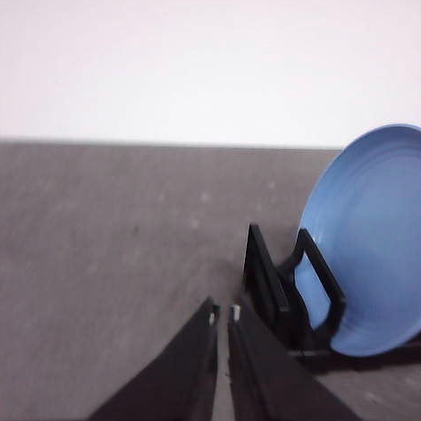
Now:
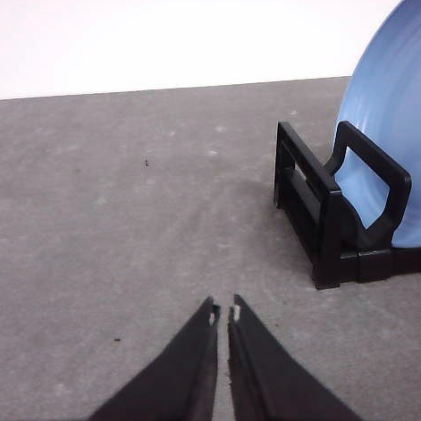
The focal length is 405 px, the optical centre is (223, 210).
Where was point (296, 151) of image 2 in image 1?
[259, 257]
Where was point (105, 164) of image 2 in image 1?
[99, 227]
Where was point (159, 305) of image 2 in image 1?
hidden
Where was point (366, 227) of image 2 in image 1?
[311, 326]
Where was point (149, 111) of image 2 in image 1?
[143, 169]
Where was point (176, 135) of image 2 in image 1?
[165, 200]
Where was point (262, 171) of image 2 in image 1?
[236, 250]
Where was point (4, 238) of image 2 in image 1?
[5, 302]
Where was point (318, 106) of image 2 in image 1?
[295, 180]
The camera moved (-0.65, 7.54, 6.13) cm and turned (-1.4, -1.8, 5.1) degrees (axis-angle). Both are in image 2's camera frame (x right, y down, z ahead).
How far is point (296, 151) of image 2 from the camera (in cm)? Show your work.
Match in image 1: (259, 257)
Lens distortion: small
Corrected for the turn = (259, 257) rotated by (1.4, 1.8, -5.1) degrees = (275, 243)
Shift in y = 243 - 151 = 92 px
Pixels from centre = 243 - 210 = 33 px
Depth = (focal length * move down - pixels from centre * move ahead) / shift = (405 * 7.54 - 33 * 6.13) / 92 = (3053.7 - 202.29) / 92 = 2851.41 / 92 = 31.0 cm
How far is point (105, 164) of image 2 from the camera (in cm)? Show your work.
Match in image 1: (99, 227)
Lens distortion: small
Corrected for the turn = (99, 227) rotated by (1.4, 1.8, -5.1) degrees = (114, 227)
Shift in y = 227 - 164 = 63 px
Pixels from centre = 227 - 210 = 17 px
Depth = (focal length * move down - pixels from centre * move ahead) / shift = (405 * 7.54 - 17 * 6.13) / 63 = (3053.7 - 104.21) / 63 = 2949.49 / 63 = 46.8 cm
